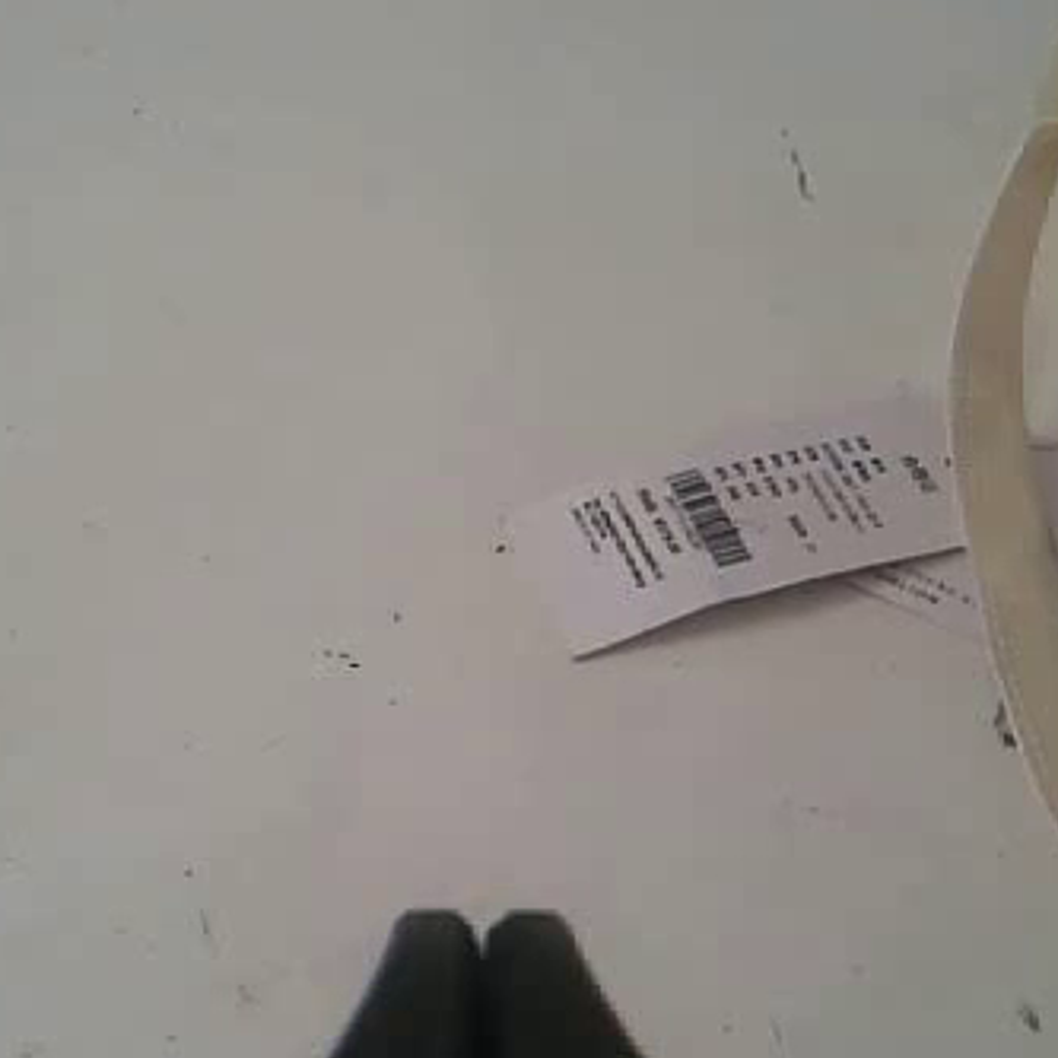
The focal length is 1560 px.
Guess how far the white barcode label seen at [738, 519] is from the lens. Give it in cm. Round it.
I'd estimate 35cm.

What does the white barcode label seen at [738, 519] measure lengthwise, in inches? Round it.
Somewhere around 4in.

